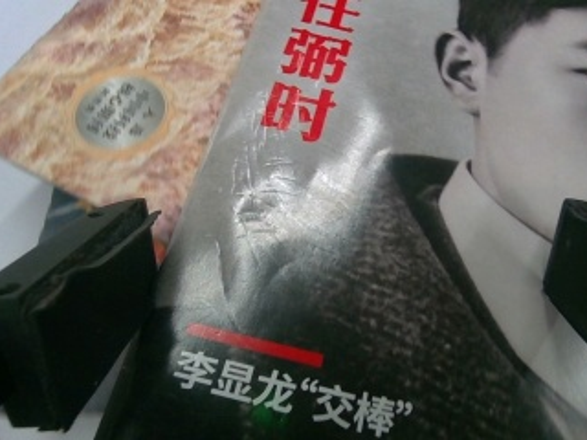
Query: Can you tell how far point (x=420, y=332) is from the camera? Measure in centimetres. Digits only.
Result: 8.3
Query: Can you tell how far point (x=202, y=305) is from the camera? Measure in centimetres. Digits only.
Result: 8.4
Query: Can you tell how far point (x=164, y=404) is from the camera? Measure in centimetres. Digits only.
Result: 7.8
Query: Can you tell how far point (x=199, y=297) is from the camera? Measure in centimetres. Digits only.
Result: 8.5
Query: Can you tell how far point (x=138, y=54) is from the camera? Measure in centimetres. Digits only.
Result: 12.1
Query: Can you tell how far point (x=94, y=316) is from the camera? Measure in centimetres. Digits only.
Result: 6.9
